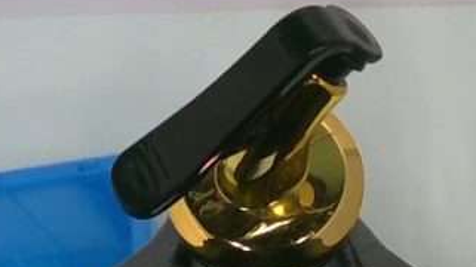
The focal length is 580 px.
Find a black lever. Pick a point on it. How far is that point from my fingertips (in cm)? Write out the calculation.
Where the fingertips would meet: pixel (269, 213), depth ≈ 14.9 cm
Black lever: pixel (321, 40), depth ≈ 9.1 cm
Ahead = object depth - fingertip depth = 9.1 - 14.9 = -5.8 cm
Right of the fingertips ≈ 0.9 cm
Down from the fingertips ≈ -3.4 cm
Total distance = √(ahead² + right² + down²) = √((-5.8)² + 0.9² + (-3.4)²) = 6.8 cm
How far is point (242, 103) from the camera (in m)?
0.094
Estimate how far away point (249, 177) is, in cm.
10.6
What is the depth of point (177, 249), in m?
0.112
